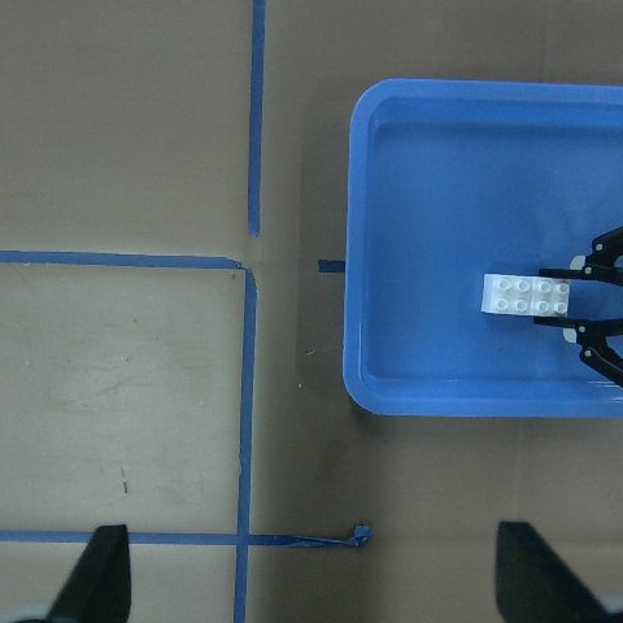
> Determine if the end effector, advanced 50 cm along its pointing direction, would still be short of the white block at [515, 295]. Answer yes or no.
no
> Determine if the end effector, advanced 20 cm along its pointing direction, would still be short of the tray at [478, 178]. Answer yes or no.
yes
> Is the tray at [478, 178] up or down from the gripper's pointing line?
up
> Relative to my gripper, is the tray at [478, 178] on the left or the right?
right
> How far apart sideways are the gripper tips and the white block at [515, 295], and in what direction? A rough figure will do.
19 cm to the right
